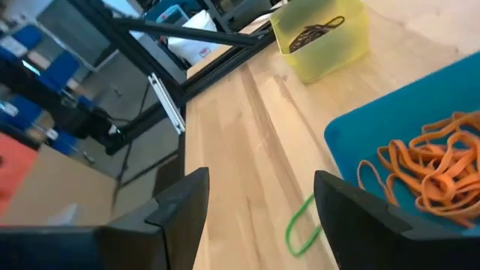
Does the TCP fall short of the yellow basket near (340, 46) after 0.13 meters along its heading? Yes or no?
Yes.

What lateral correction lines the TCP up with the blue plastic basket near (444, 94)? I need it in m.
0.174 right

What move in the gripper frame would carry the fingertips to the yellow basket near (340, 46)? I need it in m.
0.132 right, 0.055 up, 0.279 forward

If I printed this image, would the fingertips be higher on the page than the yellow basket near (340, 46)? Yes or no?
No.

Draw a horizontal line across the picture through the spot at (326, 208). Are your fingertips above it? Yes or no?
Yes.

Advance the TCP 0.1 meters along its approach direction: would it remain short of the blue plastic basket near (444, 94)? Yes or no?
Yes.

